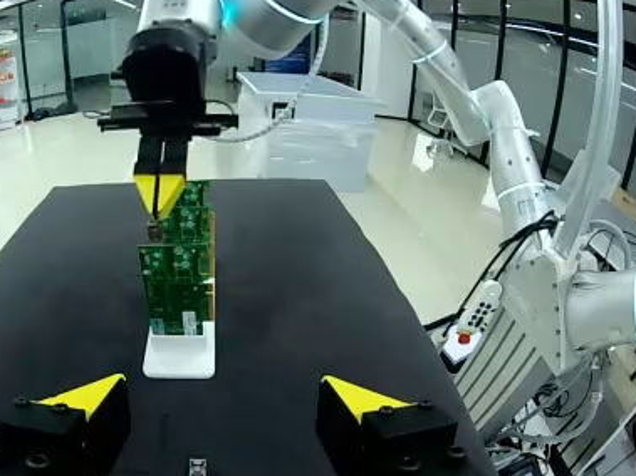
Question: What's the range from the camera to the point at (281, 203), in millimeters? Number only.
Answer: 748

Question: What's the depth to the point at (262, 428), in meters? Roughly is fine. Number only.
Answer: 0.31

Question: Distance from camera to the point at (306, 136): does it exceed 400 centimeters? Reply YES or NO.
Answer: NO

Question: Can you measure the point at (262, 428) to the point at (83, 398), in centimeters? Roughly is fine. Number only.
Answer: 27

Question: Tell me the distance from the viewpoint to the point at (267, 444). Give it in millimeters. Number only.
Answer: 293

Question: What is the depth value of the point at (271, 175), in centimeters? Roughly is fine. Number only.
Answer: 246

